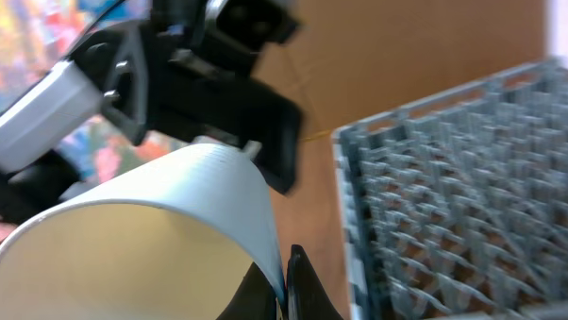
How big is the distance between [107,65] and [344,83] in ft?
2.26

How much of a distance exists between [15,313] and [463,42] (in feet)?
3.07

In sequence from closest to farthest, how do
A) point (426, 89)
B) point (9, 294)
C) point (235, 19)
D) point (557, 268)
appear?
point (9, 294)
point (235, 19)
point (557, 268)
point (426, 89)

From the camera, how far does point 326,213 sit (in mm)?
665

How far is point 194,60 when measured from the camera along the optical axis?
0.21 m

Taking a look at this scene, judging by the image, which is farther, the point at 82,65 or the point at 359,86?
the point at 359,86

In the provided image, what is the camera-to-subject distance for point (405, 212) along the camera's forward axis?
551 mm

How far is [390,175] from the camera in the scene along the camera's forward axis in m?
0.65

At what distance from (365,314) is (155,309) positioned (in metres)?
0.33

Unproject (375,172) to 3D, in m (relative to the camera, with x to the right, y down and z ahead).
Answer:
(0.199, 0.027, 0.676)

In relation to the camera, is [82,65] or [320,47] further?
[320,47]

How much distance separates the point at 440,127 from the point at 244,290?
0.72 metres

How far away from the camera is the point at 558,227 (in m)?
0.42

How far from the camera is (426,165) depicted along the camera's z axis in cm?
62.4

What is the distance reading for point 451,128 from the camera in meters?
0.67

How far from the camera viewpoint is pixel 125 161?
3.420 ft

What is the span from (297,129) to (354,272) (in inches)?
10.24

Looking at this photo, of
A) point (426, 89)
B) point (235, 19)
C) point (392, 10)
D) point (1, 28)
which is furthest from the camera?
point (1, 28)

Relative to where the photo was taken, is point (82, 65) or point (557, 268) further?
point (557, 268)

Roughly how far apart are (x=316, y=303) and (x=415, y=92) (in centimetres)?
89.7

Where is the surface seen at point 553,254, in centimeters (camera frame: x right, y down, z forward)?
(34.7, 12.2, 39.9)

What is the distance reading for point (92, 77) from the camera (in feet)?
0.91

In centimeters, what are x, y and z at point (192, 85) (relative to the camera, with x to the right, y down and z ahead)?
(-6.6, -5.4, 22.0)
